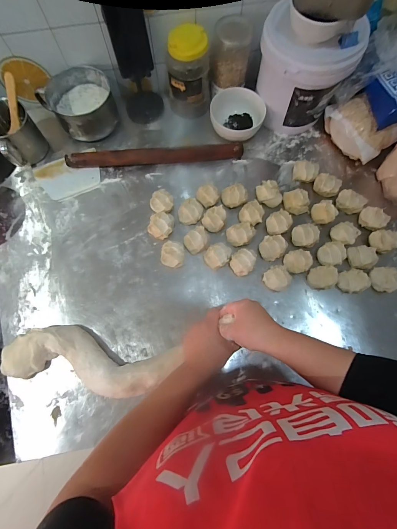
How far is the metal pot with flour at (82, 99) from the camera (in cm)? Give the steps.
Opposite edges: (55, 74), (109, 136)
Physical size ≈ 20.1 cm
Apparent size = √((109 − 55)² + (136 − 74)²) = 82 px
Focal length ≈ 280 px
Depth = focal length × physical size / apparent size = 280 × 20.1 / 82 = 68.6 cm
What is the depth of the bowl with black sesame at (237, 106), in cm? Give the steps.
Opposite edges: (209, 114), (266, 114)
Physical size ≈ 13.9 cm
Apparent size = 266 − 209 = 57 px
Depth = focal length × physical size / apparent size = 280 × 13.9 / 57 = 68.3 cm
